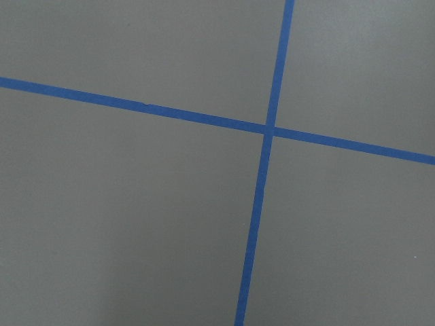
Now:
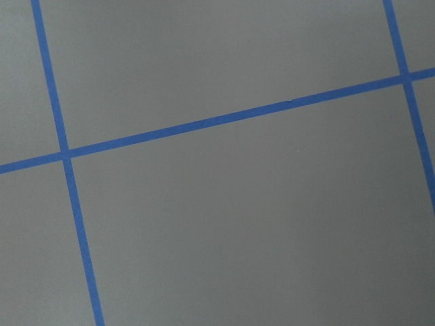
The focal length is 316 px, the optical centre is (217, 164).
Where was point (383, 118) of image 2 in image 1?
[231, 160]
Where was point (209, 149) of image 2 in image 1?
[38, 118]
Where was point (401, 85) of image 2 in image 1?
[262, 135]
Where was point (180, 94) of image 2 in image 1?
[30, 47]
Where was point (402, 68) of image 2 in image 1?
[269, 119]
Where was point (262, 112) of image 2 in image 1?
[112, 103]
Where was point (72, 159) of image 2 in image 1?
out of view
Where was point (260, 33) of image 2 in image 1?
[144, 22]
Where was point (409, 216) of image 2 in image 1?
[217, 266]
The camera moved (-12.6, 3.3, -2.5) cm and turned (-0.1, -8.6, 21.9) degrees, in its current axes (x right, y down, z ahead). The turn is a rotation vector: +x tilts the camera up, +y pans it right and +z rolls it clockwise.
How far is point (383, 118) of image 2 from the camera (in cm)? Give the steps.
In image 1: (231, 160)
Lens distortion: small
Without the rotation = (231, 160) rotated by (0.1, 8.6, -21.9) degrees = (275, 145)
Disparity in x = 275 − 383 = -108 px
Pixels from centre = 275 − 217 = 58 px
Depth = (focal length × move right − pixels from centre × move ahead) ÷ disparity = (316 × (-12.6) − 58 × (-2.5)) ÷ (-108) = (-3981.6 − (-145)) ÷ (-108) = -3836.6 ÷ (-108) = 35.5 cm
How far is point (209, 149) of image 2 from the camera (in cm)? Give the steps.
In image 1: (38, 118)
Lens distortion: small
Without the rotation = (38, 118) rotated by (0.1, 8.6, -21.9) degrees = (91, 177)
Disparity in x = 91 − 209 = -118 px
Pixels from centre = 91 − 217 = -126 px
Depth = (focal length × move right − pixels from centre × move ahead) ÷ disparity = (316 × (-12.6) − (-126) × (-2.5)) ÷ (-118) = (-3981.6 − 315) ÷ (-118) = -4296.6 ÷ (-118) = 36.4 cm
